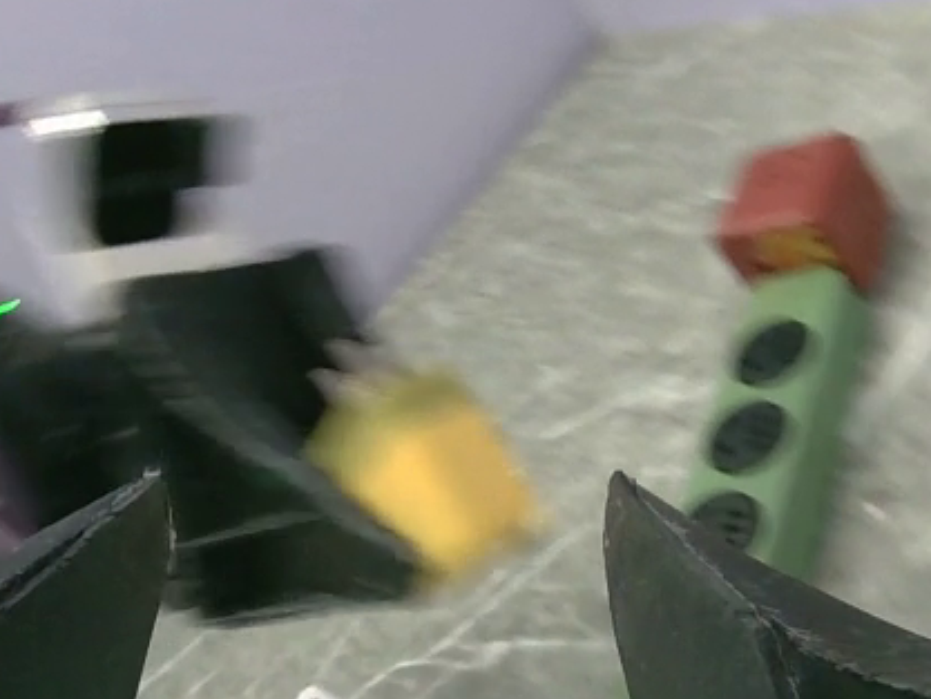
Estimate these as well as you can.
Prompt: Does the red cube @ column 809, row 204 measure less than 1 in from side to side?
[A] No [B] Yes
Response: [A] No

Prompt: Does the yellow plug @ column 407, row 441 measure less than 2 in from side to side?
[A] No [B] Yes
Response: [B] Yes

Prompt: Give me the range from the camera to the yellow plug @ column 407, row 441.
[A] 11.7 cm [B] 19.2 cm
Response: [B] 19.2 cm

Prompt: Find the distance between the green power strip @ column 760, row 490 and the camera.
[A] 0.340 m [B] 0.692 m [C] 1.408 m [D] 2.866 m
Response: [A] 0.340 m

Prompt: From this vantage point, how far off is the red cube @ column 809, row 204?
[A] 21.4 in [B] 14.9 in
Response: [B] 14.9 in

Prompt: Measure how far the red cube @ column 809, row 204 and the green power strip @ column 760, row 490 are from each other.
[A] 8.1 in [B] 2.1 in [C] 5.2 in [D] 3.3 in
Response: [C] 5.2 in

